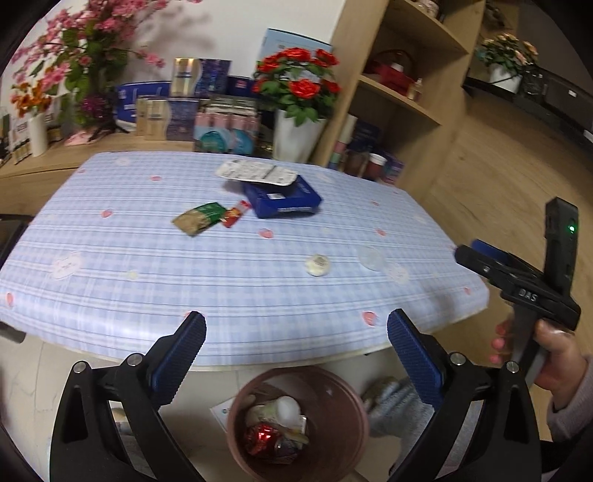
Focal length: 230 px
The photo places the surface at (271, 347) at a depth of twenty-six centimetres.
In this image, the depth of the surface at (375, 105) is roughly ninety centimetres.
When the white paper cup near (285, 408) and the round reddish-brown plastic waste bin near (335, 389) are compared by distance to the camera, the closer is the round reddish-brown plastic waste bin.
